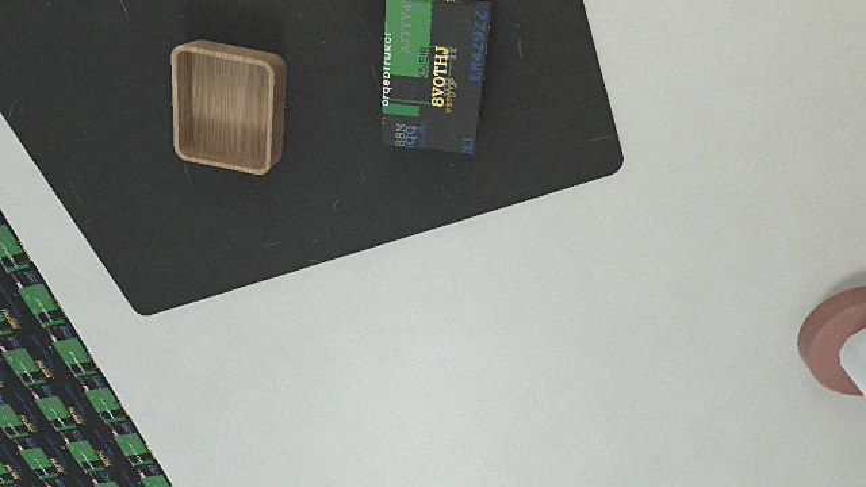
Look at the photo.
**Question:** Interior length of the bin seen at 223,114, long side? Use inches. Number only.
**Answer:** 3

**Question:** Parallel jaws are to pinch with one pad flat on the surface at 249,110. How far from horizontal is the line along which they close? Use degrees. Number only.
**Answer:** 90

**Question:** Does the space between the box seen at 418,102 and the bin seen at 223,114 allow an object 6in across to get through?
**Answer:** nope

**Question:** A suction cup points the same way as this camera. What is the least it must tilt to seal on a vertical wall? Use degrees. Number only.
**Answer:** 63

